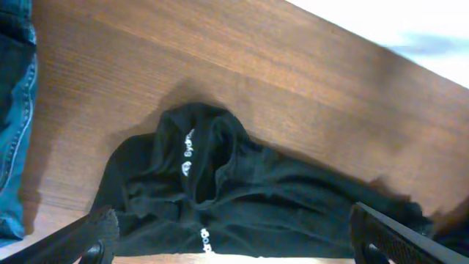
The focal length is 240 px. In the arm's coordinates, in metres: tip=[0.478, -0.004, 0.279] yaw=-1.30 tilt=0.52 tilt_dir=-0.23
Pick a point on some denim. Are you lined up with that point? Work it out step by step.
Denim: pixel (18, 61)
Going straight down, the gripper lands at: (187, 156)
Offset right in the image ≈ -0.172 m
Offset up in the image ≈ 0.104 m
Image right, in the arm's axes = (cos(yaw), sin(yaw)) = (cos(-1.30), sin(-1.30)) = (0.267, -0.964)
Image up, in the arm's axes = (-sin(yaw), cos(yaw)) = (0.964, 0.267)
Move = offset right × image right + offset up × image up = -0.172 × (0.267, -0.964) + 0.104 × (0.964, 0.267) = (0.054, 0.194) m
New position = tip + move = (0.478, -0.004) + (0.054, 0.194) = (0.532, 0.190) m
Distance to move = √(0.054² + 0.194²) = 0.201 m
Lined up (within 0.02 m)? 0.201 ≥ 0.02, so no
